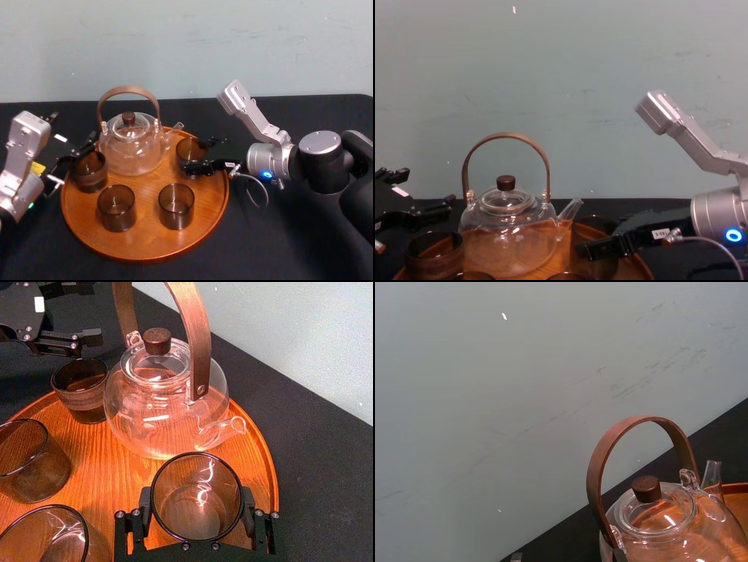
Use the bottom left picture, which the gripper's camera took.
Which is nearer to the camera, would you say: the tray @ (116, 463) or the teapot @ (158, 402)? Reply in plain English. The nearer one is the teapot.
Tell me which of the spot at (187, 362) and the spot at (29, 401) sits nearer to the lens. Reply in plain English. The spot at (187, 362) is closest.
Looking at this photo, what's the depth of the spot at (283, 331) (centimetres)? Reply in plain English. About 33.8 centimeters.
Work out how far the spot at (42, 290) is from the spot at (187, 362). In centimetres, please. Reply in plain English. I get 19.3 centimeters.
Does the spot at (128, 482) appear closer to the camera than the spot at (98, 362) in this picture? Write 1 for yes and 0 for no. 1
